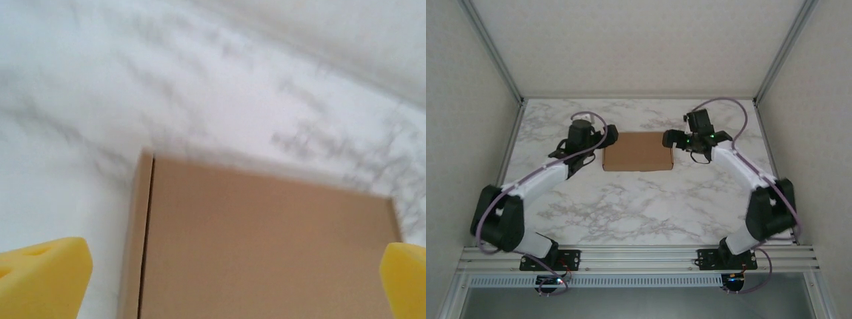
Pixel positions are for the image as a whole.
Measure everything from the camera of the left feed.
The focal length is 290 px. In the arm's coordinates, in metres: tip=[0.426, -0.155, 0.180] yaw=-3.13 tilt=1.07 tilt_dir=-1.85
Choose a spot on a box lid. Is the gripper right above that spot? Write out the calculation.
Box lid: at (264, 256)
Spot straight below the gripper: (151, 283)
Gap right in the picture: about 0.088 m
Gap up in the picture: about 0.026 m
Picture right, in the arm's axes = (cos(yaw), sin(yaw)) = (cos(-3.13), sin(-3.13)) = (-1.000, -0.012)
Picture up, in the arm's axes = (-sin(yaw), cos(yaw)) = (0.012, -1.000)
Move = gap right * picture right + gap up * picture up = 0.088 * (-1.000, -0.012) + 0.026 * (0.012, -1.000) = (-0.088, -0.027) m
Goal = tip + move = (0.426, -0.155) + (-0.088, -0.027) = (0.338, -0.182) m
Length of the move = sqrt((-0.088)^2 + (-0.027)^2) = 0.092 m
Lined up (within 0.02 m)? 0.092 >= 0.02, so no
